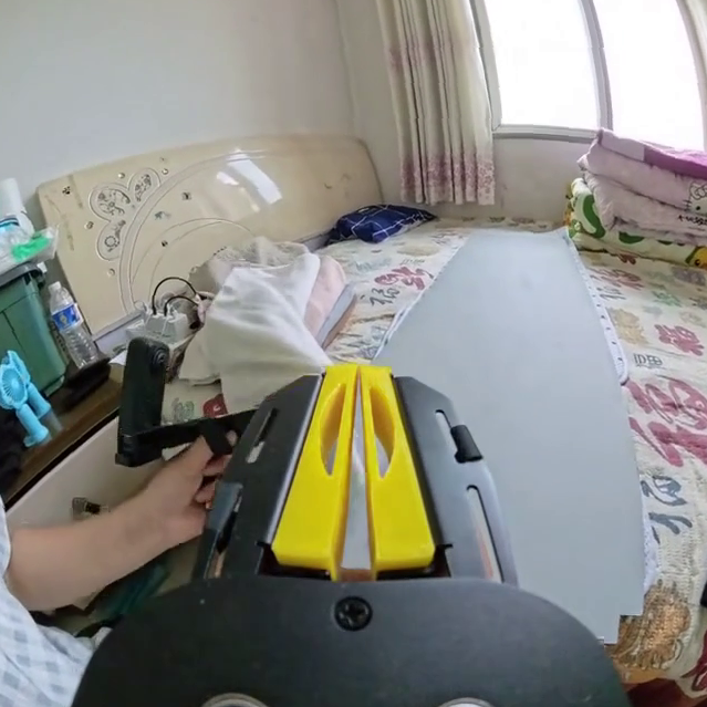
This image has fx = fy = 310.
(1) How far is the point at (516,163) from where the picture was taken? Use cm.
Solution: 157.8 cm.
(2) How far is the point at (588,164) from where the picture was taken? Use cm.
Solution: 97.2 cm.
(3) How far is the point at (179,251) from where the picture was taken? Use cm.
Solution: 111.3 cm.
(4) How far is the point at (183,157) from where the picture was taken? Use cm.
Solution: 108.3 cm.
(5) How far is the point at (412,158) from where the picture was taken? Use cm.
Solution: 186.9 cm.
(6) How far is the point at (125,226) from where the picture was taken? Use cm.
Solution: 93.3 cm.
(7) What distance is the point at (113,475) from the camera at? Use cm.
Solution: 57.7 cm.
